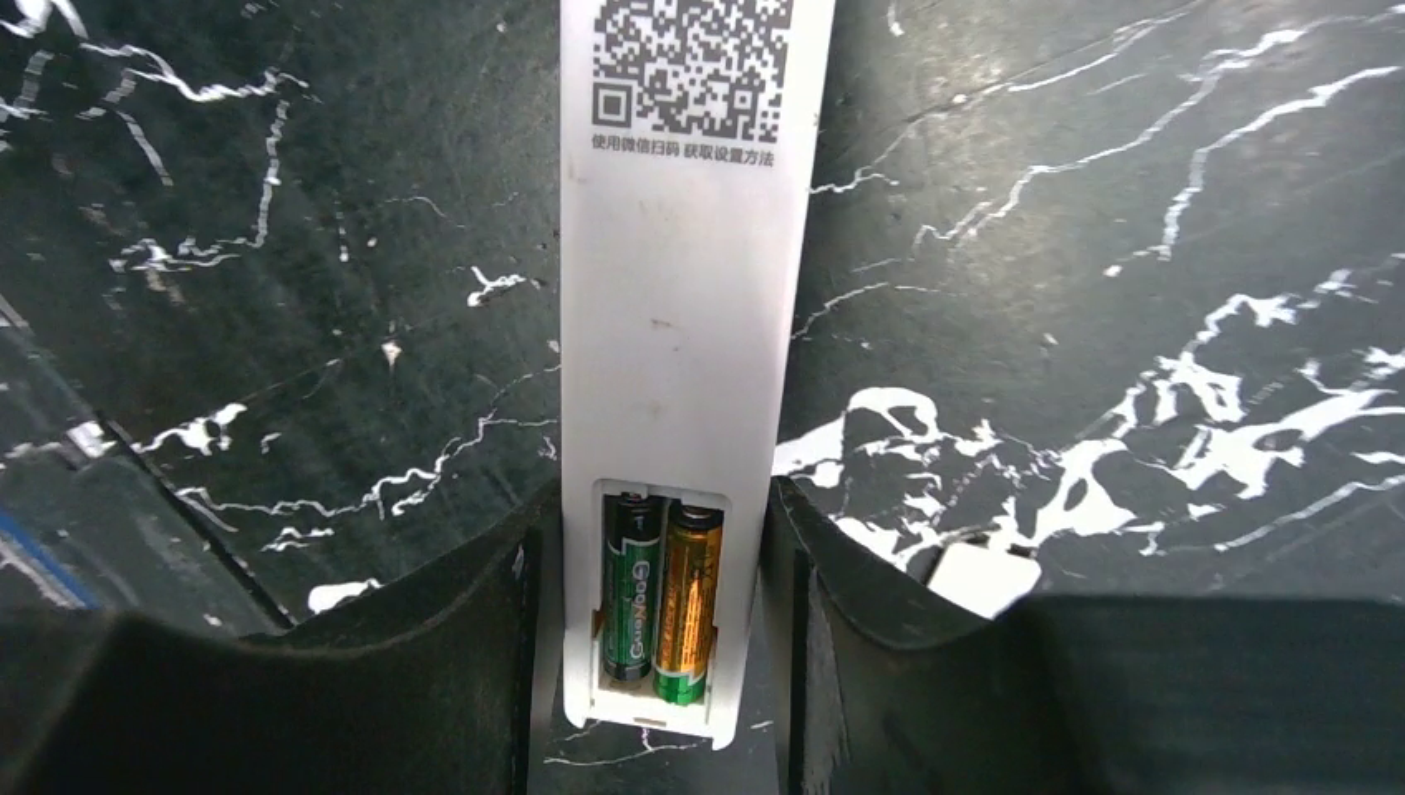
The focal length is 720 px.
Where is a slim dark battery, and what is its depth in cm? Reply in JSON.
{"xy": [632, 512], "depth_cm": 12.3}
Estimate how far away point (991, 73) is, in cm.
13.1
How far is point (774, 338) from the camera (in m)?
0.10
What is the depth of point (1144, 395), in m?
0.16
